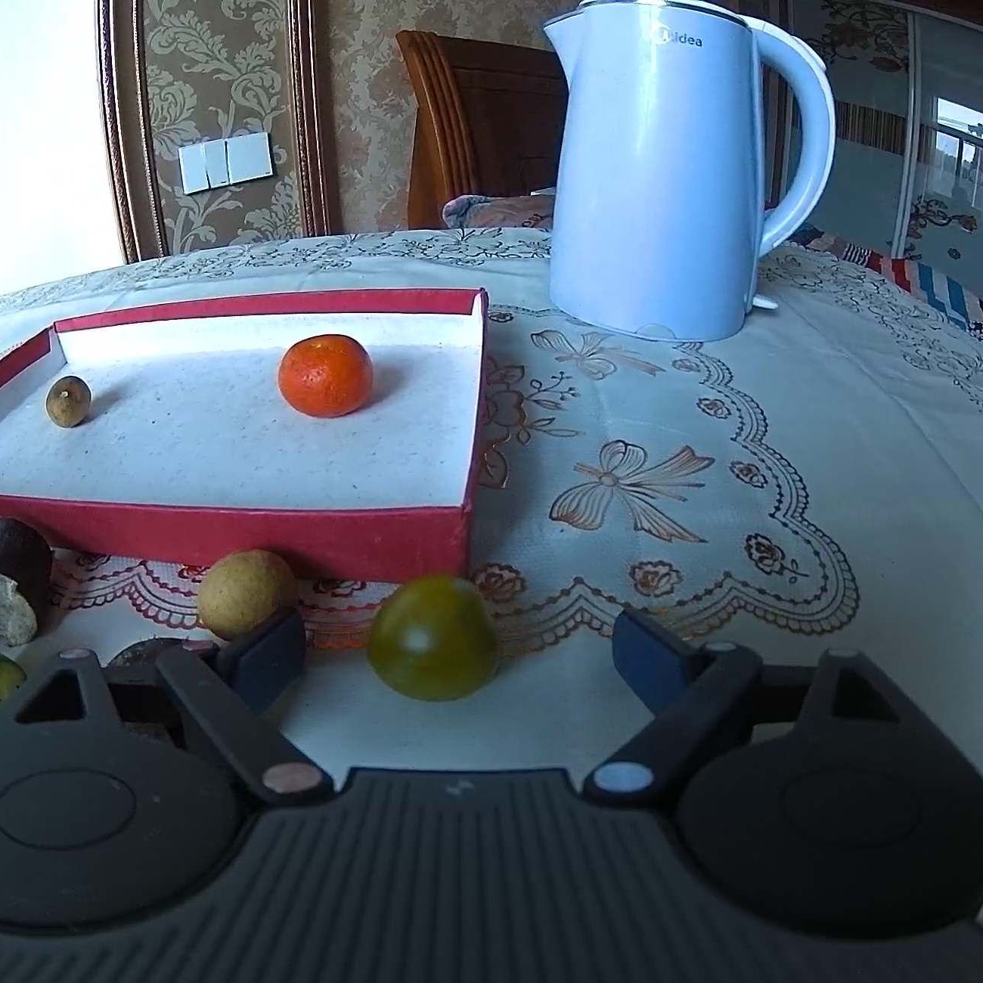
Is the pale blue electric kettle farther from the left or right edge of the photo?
Left.
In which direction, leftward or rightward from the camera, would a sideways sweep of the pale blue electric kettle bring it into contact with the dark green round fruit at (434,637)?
Leftward.
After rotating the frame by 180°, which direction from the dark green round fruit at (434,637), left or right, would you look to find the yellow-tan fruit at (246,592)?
Right.
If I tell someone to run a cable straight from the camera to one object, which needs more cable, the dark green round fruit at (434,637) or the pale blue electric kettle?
The pale blue electric kettle.
